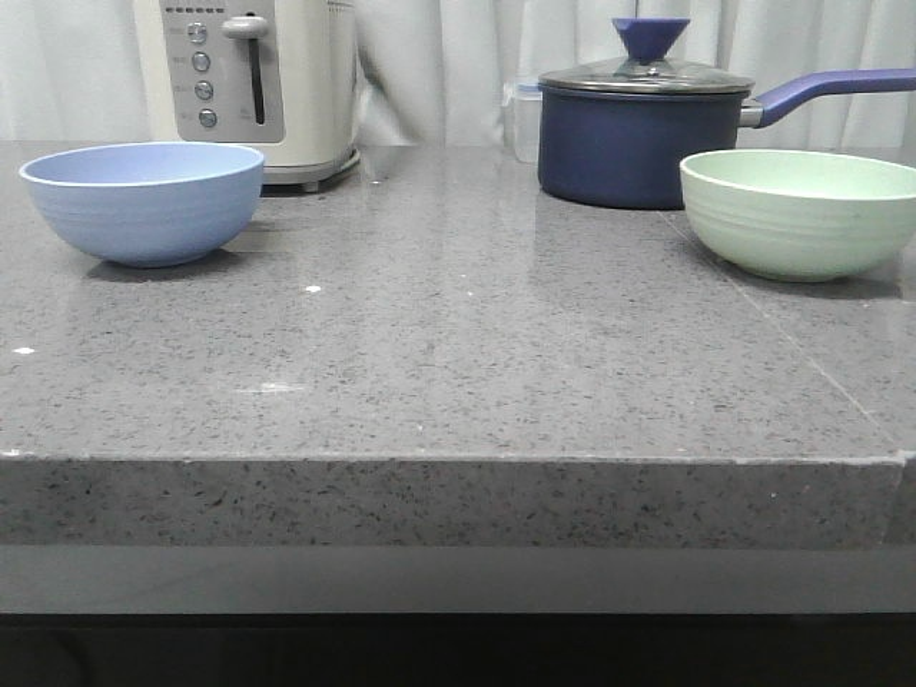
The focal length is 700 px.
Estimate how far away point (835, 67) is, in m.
0.834
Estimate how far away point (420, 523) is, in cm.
25.4
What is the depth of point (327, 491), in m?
0.248
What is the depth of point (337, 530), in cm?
25.5
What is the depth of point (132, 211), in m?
0.371
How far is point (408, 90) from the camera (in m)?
0.843
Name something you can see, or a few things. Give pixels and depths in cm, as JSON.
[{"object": "blue bowl", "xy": [140, 205], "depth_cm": 37.0}, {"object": "green bowl", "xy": [783, 215], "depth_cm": 35.5}, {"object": "white curtain", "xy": [430, 72], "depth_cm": 83.7}, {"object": "cream toaster", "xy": [274, 80], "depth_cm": 54.3}, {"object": "dark blue saucepan", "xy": [603, 150], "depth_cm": 53.3}]
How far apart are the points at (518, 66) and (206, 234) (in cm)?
53.4
